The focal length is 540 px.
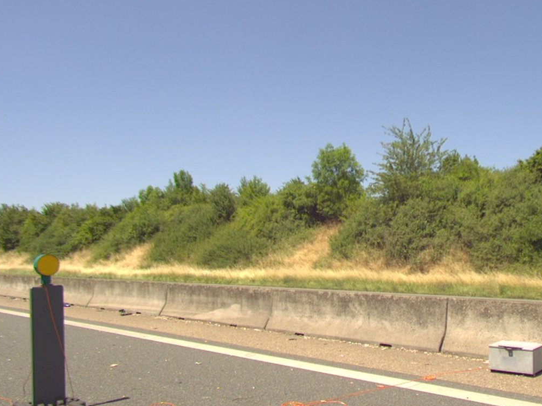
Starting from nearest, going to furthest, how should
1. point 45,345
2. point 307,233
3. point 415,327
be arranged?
point 415,327 < point 45,345 < point 307,233

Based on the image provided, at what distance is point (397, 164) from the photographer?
131 feet

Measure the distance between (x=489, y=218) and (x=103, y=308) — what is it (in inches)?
896

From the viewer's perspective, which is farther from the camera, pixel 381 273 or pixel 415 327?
pixel 381 273

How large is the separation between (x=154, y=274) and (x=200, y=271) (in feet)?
15.1

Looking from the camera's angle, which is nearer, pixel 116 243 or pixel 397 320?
pixel 397 320

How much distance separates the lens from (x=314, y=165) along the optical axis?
149 feet

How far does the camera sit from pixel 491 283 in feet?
80.9

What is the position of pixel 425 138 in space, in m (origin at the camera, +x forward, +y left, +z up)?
(39.39, -11.51, 4.68)

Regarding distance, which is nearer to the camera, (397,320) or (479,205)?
(397,320)

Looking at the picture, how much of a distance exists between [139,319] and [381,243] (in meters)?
23.2

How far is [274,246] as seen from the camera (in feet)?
151

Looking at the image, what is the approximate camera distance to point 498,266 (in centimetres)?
2822

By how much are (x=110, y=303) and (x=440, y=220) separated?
956 inches

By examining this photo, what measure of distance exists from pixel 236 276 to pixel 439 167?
55.9 ft

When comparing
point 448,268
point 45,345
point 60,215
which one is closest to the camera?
point 45,345

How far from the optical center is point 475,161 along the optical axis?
41.7 m

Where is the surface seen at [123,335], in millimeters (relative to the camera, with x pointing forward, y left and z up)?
(10592, 2714, -2432)

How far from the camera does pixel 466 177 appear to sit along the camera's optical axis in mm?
37674

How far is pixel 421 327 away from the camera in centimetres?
790

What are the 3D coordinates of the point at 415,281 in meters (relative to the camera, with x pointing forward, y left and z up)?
(28.13, -7.79, -4.06)

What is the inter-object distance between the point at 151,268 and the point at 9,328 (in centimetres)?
4201

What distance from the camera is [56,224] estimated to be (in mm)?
81594
